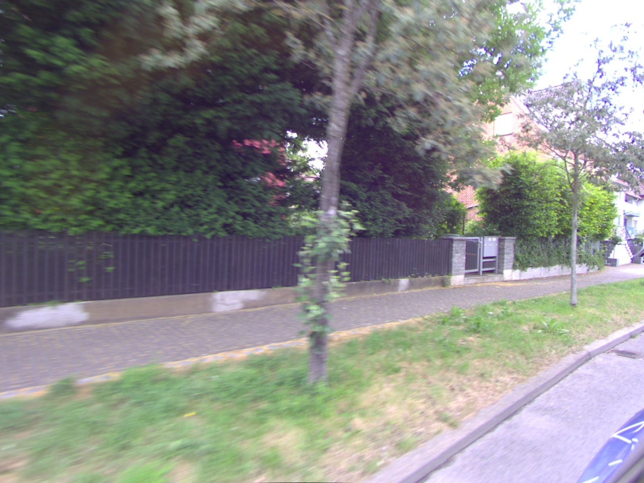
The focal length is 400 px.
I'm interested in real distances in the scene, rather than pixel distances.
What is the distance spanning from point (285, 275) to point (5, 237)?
3.99 m

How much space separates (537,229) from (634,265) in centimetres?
1239

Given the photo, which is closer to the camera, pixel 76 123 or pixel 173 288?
pixel 76 123

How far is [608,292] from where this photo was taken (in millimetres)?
9863

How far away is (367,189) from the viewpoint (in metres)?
9.46

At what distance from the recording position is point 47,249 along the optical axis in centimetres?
507

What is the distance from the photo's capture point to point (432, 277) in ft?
32.4

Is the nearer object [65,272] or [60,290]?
[60,290]

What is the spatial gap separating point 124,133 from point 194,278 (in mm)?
2304

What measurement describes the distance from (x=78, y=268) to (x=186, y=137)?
2.20 m

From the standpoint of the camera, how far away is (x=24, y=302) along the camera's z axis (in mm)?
4639

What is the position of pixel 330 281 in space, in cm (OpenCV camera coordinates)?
(16, 75, 779)

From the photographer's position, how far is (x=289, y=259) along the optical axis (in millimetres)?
7803

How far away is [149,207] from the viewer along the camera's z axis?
215 inches

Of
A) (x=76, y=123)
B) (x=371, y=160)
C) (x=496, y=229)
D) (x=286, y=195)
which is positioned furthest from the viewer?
(x=496, y=229)

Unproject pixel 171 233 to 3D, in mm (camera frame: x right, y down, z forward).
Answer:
(-2208, -112, 5754)

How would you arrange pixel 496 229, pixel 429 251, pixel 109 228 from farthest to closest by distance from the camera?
pixel 496 229
pixel 429 251
pixel 109 228

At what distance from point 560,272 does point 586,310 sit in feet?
27.1

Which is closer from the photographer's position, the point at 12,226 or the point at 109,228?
the point at 12,226

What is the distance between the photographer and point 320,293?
758cm

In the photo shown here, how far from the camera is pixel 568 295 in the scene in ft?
30.6

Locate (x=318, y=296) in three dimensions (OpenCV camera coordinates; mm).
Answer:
(-74, 996, 7552)

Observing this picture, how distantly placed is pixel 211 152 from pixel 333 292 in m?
3.54
